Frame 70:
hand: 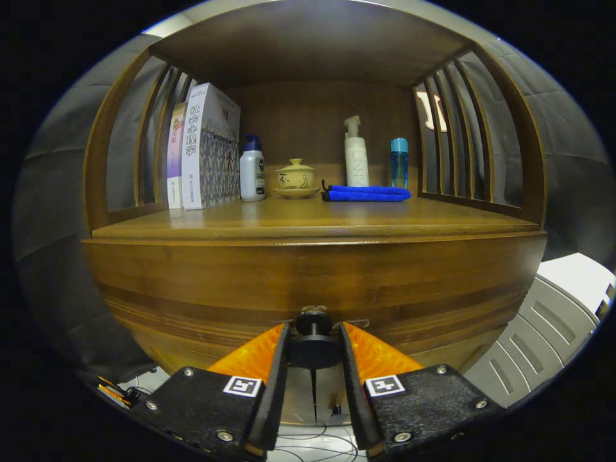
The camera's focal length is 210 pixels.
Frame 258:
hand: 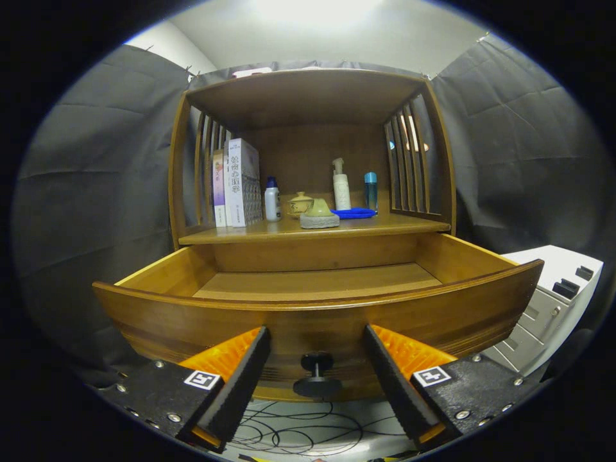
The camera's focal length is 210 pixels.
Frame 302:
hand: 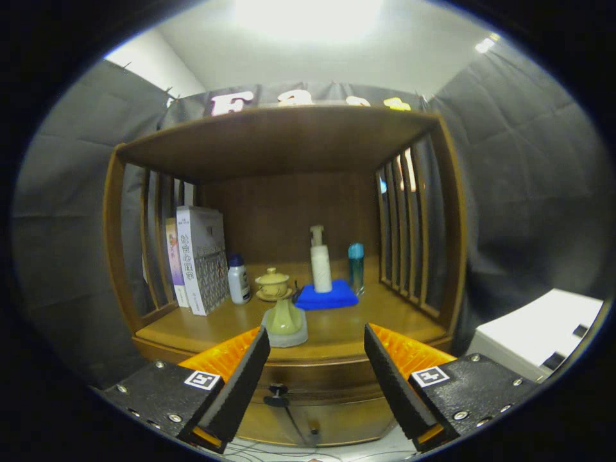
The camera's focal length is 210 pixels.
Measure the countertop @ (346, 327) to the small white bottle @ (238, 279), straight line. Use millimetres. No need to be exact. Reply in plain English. Roughly 262 mm in a straight line.
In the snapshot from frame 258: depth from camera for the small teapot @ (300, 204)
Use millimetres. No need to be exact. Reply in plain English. The small teapot @ (300, 204) sits about 564 mm away.
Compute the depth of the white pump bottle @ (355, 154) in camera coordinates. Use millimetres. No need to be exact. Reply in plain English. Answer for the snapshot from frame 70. I'd say 373 mm.
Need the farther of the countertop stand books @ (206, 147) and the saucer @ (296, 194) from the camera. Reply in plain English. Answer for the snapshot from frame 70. the saucer
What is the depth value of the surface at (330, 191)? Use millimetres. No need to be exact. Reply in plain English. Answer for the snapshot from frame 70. I'd estimate 313 mm.
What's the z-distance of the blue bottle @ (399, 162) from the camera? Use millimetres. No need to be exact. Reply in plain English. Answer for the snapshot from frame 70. Roughly 359 mm.
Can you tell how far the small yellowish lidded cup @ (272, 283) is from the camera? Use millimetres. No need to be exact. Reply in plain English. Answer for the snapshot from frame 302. Roughly 448 mm from the viewpoint.
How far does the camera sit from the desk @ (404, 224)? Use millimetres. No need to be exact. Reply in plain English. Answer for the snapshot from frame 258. Roughly 354 mm from the viewpoint.
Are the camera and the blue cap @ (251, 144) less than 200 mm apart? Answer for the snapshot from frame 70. no
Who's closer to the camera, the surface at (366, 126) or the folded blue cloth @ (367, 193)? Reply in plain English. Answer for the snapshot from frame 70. I'd say the folded blue cloth @ (367, 193).
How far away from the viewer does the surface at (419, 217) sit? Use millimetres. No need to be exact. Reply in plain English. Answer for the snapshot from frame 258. About 455 mm from the camera.
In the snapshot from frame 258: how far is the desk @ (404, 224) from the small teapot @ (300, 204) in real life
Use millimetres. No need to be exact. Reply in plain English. My estimate is 295 mm.
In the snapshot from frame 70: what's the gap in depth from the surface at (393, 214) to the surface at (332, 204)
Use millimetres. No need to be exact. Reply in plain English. The surface at (332, 204) is 92 mm farther back.
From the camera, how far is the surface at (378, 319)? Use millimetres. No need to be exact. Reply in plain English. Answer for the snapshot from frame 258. 145 mm.
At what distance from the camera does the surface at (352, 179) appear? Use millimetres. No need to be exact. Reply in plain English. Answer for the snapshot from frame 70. That's 385 mm.
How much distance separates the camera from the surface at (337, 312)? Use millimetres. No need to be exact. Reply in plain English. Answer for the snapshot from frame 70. I'd estimate 143 mm.
